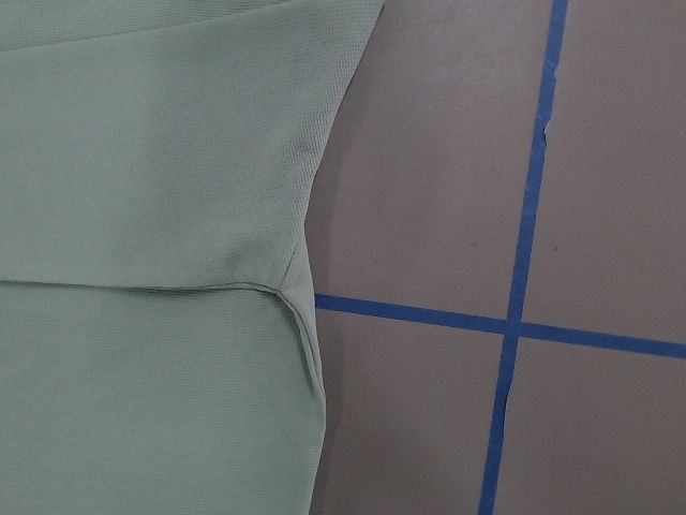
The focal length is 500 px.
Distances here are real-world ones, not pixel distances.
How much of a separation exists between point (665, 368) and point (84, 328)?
39.2 centimetres

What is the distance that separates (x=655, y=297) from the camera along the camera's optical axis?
1.097ft

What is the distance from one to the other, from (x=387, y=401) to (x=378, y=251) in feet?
0.333

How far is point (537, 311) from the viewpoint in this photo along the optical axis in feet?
1.096

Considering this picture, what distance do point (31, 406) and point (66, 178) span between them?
0.154m

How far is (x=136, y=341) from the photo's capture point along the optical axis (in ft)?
1.088

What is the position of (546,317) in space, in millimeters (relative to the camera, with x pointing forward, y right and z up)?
(334, 136, -41)

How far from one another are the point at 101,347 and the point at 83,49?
20.0 centimetres

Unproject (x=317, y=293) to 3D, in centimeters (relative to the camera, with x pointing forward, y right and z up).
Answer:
(33.5, -1.8, -2.5)

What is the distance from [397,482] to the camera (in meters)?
0.334

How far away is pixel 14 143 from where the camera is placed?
1.092 ft

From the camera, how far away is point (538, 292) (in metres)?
0.334

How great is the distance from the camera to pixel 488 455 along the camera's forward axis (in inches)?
13.15

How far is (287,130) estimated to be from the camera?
33.0 cm

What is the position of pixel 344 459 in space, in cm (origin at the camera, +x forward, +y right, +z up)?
(33.5, 0.0, -13.8)

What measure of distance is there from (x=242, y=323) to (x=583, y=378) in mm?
233

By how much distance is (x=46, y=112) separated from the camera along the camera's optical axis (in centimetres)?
33.3

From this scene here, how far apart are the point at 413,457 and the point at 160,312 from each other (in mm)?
196
